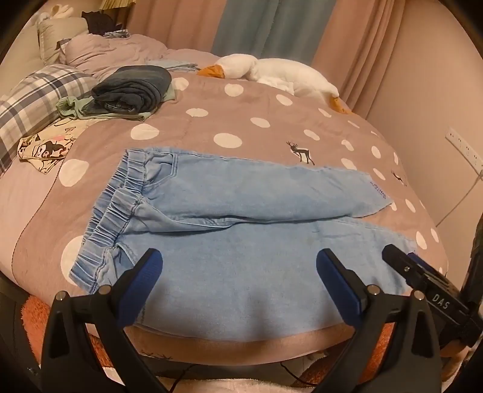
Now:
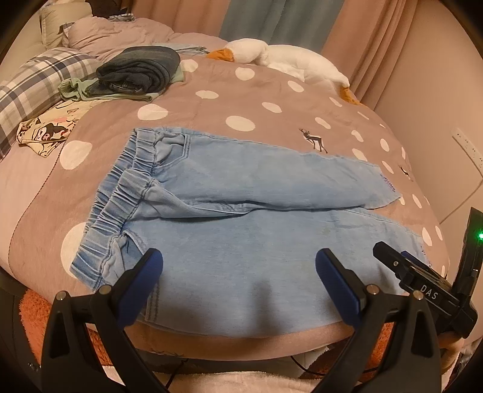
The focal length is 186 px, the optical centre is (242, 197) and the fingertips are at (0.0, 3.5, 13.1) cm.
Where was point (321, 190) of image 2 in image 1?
[306, 202]
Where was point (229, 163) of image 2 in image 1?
[215, 179]
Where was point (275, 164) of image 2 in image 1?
[260, 179]
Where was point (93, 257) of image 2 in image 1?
[89, 265]
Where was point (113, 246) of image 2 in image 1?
[107, 256]
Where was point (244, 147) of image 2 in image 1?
[229, 163]
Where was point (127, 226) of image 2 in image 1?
[120, 239]
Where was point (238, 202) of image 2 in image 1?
[220, 216]
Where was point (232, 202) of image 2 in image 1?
[215, 217]
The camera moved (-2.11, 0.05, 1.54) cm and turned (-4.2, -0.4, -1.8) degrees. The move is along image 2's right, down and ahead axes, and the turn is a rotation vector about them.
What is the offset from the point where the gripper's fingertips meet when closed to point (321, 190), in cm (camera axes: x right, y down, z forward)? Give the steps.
Same point in image 1: (306, 202)
Lens distortion: too large to triangulate
Depth ≈ 26.0 cm
Right of the camera ≈ 11.9 cm
Down from the camera ≈ -1.0 cm
Offset = (right, down, depth) - fingertips = (11.9, -1.0, 26.0) - (0.0, 3.5, 13.1) = (11.9, -4.5, 12.9) cm
Between the fingers? no
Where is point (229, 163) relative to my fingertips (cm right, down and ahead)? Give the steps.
Same point in image 1: (215, 179)
Lens distortion: too large to triangulate
Depth ≈ 27.3 cm
Right of the camera ≈ -1.8 cm
Down from the camera ≈ -5.1 cm
Offset = (right, down, depth) - fingertips = (-1.8, -5.1, 27.3) - (0.0, 3.5, 13.1) = (-1.8, -8.6, 14.2) cm
Between the fingers? no
